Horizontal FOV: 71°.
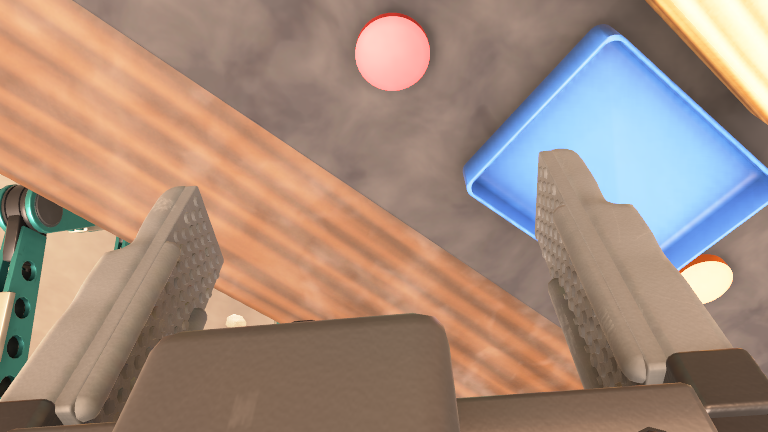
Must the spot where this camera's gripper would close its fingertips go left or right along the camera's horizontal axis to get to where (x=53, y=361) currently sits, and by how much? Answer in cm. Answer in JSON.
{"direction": "left", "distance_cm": 5.7}

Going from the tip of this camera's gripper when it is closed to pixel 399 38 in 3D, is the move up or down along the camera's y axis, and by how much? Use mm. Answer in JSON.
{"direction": "up", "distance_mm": 95}

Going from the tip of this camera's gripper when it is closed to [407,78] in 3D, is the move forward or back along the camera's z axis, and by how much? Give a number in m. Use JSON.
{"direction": "forward", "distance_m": 0.151}

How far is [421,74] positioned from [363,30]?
1.60 inches

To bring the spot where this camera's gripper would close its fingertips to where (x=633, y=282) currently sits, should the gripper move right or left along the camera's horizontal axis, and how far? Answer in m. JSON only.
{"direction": "right", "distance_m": 0.050}

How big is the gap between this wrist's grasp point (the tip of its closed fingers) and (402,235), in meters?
0.23

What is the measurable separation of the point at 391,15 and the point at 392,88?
0.132 feet

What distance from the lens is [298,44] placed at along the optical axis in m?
0.31

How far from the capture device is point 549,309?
421 millimetres

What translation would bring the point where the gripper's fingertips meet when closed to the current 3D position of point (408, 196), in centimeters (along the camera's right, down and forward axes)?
(2.0, -1.1, 20.6)

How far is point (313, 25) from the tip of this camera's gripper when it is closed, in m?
0.18

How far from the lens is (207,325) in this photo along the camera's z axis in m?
1.44

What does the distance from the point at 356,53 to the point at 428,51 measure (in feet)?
0.13

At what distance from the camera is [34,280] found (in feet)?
2.40

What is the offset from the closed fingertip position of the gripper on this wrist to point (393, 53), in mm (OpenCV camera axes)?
(9, -88, 143)

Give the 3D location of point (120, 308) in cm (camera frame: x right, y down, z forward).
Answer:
(-5.4, 1.9, 11.2)

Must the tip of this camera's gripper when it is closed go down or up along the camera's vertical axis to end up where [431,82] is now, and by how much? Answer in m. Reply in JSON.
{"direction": "up", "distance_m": 0.077}

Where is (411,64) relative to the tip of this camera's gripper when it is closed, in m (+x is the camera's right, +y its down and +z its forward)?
(0.019, -0.083, 0.147)

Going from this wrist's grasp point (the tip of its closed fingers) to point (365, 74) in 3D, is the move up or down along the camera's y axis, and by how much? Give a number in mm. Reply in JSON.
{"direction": "up", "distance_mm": 79}

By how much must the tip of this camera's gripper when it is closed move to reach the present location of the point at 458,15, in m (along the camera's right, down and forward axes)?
(0.045, -0.109, 0.141)
